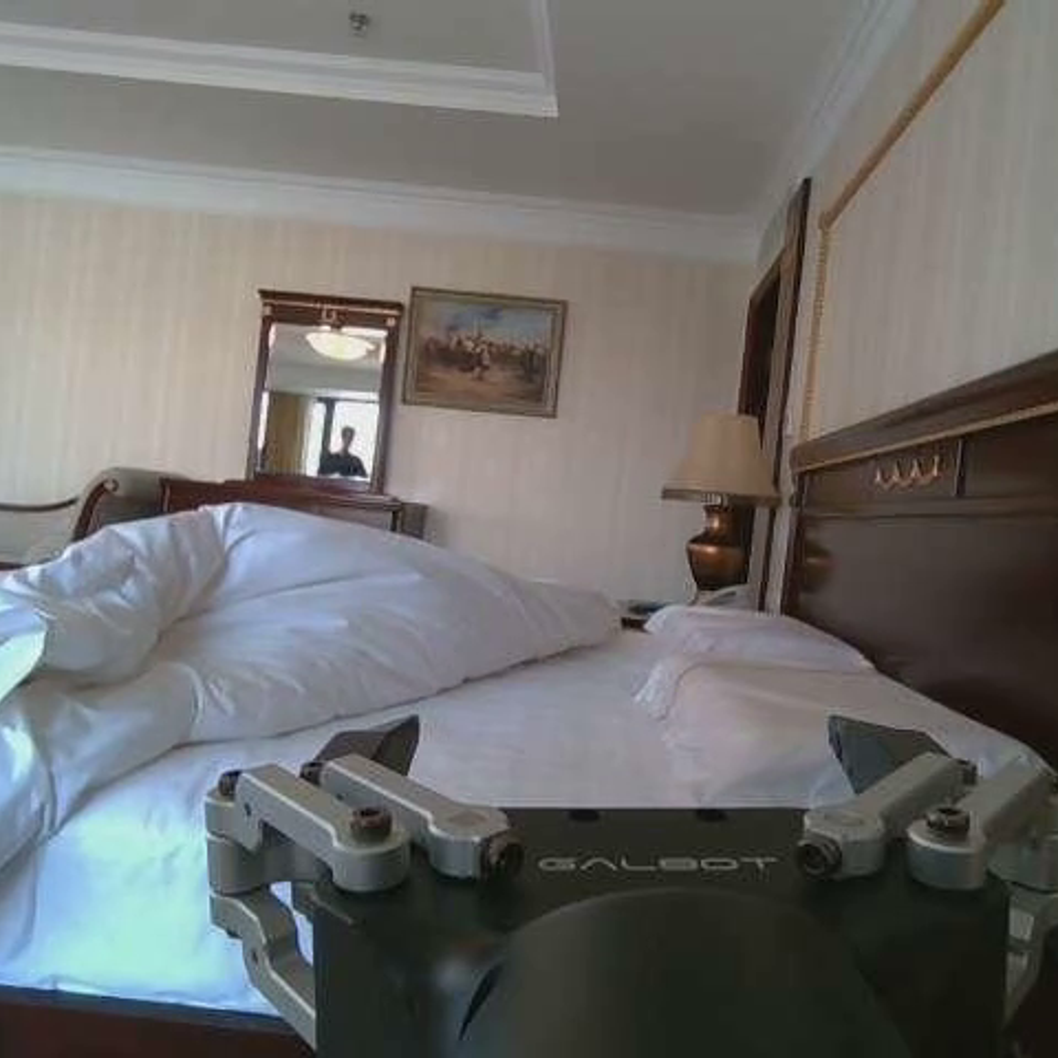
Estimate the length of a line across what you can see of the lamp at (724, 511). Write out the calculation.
Physical size ~ 56.3 cm
Endpoints: (698, 421), (742, 571)
Apparent size = sqrt((742 - 698)**2 + (571 - 421)**2) = 156 px
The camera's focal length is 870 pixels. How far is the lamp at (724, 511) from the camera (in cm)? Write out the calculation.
Depth = focal length * physical size / apparent size = 870 * 56.3 / 156 = 314.0 cm
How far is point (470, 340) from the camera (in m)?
4.42
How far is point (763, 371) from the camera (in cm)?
418.5
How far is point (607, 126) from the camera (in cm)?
351.3
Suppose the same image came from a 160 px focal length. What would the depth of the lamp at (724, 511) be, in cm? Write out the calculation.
Depth = focal length * physical size / apparent size = 160 * 56.3 / 156 = 57.7 cm
